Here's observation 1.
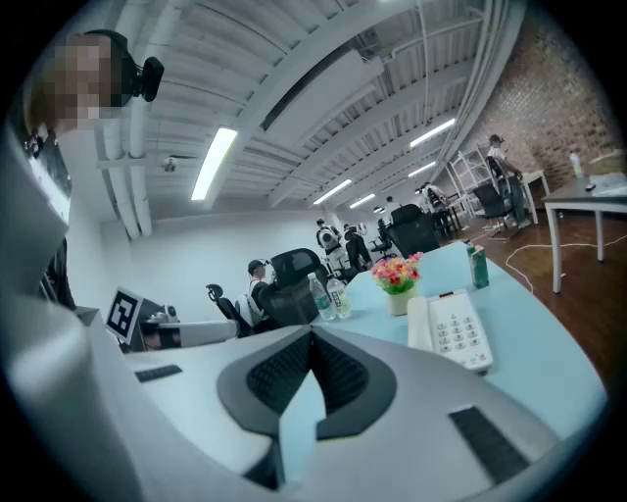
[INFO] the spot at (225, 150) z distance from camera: 1.26 m
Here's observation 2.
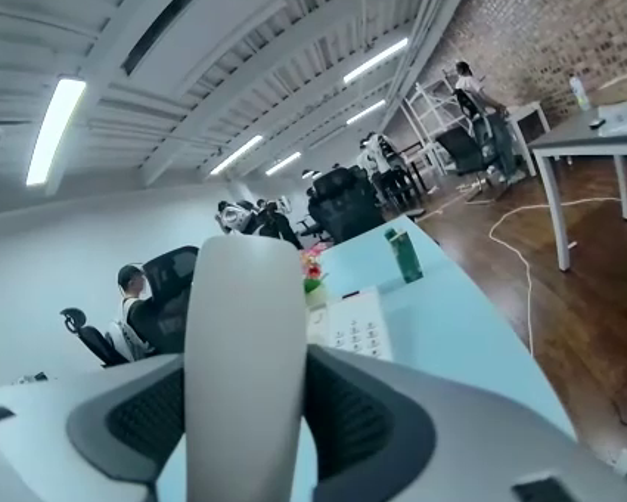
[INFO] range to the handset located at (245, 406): 0.07 m
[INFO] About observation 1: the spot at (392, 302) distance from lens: 0.45 m
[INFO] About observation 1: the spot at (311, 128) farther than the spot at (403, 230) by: 0.33 m
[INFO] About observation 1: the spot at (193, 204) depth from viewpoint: 2.32 m
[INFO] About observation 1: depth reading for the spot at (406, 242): 1.34 m
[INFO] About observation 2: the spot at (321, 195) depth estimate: 1.62 m
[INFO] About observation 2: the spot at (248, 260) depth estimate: 0.09 m
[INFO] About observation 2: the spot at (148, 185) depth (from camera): 2.95 m
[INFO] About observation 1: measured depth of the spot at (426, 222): 1.28 m
